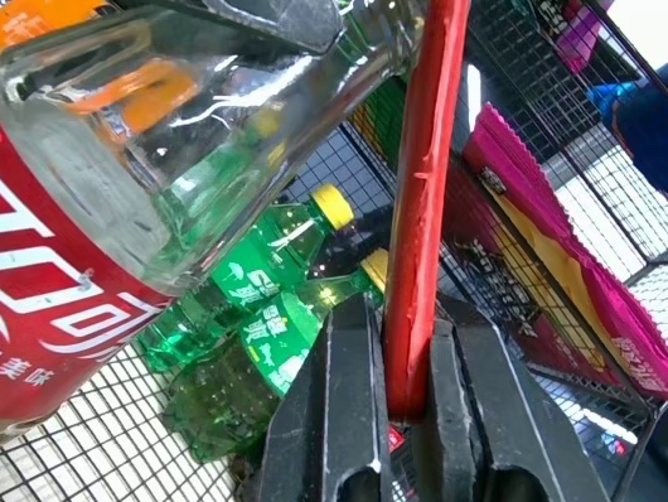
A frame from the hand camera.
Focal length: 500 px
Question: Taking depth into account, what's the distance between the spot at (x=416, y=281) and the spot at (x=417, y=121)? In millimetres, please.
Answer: approx. 25 mm

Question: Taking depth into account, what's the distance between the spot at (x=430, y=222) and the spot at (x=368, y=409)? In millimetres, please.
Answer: approx. 30 mm

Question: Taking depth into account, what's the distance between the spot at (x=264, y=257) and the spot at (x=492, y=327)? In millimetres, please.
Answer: approx. 231 mm

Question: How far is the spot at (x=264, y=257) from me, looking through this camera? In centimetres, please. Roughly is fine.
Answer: approx. 30 cm

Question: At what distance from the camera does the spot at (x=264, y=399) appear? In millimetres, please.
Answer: approx. 268 mm

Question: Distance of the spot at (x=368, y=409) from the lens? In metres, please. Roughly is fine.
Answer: approx. 0.06 m

